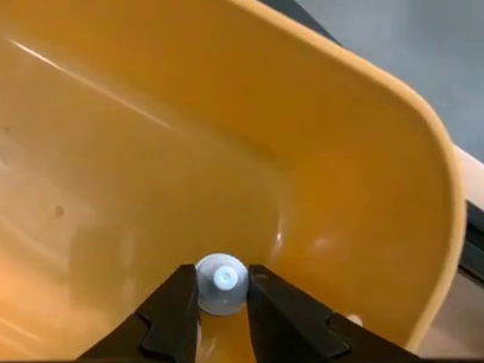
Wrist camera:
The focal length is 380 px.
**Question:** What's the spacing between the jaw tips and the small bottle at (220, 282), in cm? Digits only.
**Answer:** 0.7

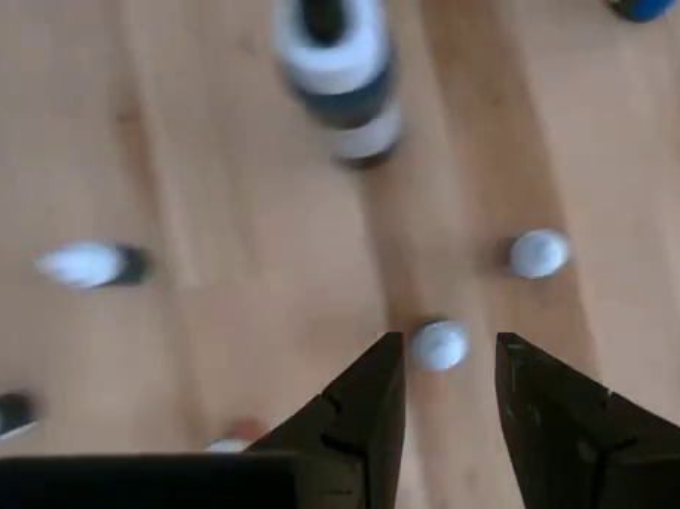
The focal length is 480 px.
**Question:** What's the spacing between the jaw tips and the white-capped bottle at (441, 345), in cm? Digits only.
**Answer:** 6.6

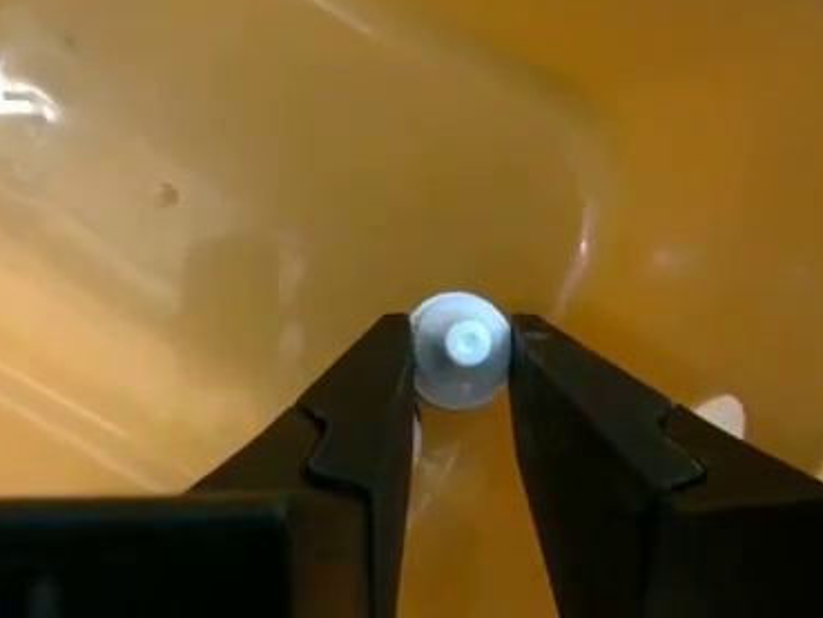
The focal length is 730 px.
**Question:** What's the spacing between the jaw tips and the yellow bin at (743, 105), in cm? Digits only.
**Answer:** 5.6

